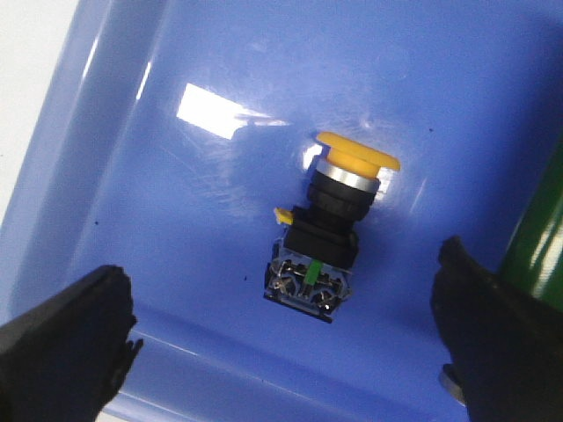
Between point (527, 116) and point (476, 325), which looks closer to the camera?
point (476, 325)

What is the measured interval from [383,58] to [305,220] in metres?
0.086

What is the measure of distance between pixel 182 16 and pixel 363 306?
6.52 inches

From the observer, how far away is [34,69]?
20.5cm

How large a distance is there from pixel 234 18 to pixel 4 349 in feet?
0.577

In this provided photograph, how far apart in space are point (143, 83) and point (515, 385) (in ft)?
0.615

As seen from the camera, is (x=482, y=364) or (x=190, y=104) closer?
(x=482, y=364)

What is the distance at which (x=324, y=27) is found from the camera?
20.4 cm

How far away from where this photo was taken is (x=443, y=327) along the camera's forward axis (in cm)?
10.2

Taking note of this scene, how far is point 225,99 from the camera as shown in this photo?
0.679ft

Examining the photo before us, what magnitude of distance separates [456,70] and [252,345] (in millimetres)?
167

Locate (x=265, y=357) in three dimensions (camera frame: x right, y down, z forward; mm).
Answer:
(-9, 84, 220)

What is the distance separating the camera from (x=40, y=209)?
0.612ft

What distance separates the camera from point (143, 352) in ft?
0.698

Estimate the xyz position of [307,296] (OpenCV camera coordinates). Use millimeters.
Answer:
(11, 47, 191)

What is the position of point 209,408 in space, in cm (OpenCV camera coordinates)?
(-3.4, 10.0, 20.1)

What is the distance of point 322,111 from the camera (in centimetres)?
20.8

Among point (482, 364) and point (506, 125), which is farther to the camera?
point (506, 125)

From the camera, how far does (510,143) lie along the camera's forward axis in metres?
0.207

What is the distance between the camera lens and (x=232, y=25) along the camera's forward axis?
0.204 meters

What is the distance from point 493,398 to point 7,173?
0.719 feet
